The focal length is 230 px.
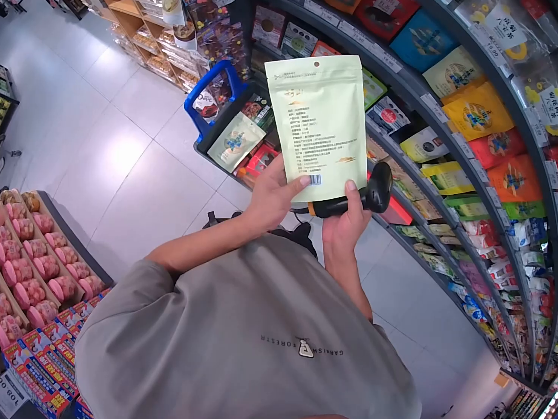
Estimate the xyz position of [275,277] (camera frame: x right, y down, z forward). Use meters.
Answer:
(-0.004, 0.102, 0.336)

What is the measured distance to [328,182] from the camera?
0.363 meters

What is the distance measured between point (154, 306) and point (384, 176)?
0.401m

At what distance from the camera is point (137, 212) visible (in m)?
1.338

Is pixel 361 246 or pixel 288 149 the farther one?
pixel 361 246

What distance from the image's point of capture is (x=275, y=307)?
272 mm

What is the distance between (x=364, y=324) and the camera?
0.305 meters

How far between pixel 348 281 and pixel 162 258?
34.0cm

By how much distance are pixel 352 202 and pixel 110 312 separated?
0.368 metres

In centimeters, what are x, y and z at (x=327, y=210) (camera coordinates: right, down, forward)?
(8.4, 0.1, 39.8)

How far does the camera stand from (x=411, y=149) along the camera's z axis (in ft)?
2.454

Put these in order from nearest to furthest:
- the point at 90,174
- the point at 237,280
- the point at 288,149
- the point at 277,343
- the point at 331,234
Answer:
the point at 277,343 < the point at 237,280 < the point at 288,149 < the point at 331,234 < the point at 90,174

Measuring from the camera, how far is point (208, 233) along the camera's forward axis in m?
0.379

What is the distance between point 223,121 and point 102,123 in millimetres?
1209

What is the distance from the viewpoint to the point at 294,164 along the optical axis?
0.351 meters

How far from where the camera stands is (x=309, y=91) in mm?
302

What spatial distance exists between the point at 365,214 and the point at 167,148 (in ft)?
4.537

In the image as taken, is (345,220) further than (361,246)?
No

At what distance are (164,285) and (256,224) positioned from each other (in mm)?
166

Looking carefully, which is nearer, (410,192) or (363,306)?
(363,306)

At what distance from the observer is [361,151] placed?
35.9 centimetres

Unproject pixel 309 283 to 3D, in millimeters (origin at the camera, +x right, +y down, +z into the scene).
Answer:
(48, 116, 350)

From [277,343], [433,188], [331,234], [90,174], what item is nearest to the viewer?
[277,343]
